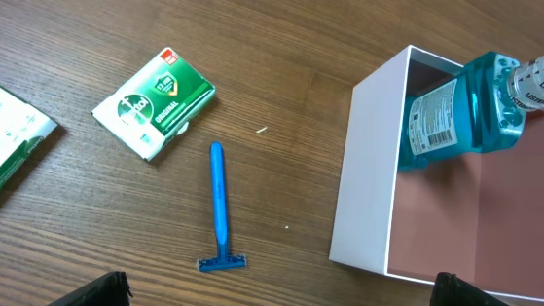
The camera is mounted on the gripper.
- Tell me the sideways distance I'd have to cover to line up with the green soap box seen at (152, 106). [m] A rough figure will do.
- Left 0.11 m.
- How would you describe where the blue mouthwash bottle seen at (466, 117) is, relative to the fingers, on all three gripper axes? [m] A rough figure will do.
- Right 0.15 m; up 0.00 m; forward 0.18 m.
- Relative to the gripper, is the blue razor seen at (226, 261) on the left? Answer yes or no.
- Yes.
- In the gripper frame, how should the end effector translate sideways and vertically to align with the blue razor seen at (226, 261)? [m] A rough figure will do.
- Left 0.05 m; down 0.12 m.
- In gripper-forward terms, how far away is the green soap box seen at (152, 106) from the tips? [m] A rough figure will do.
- Approx. 0.19 m.
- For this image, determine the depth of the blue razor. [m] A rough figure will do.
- Approx. 0.28 m.
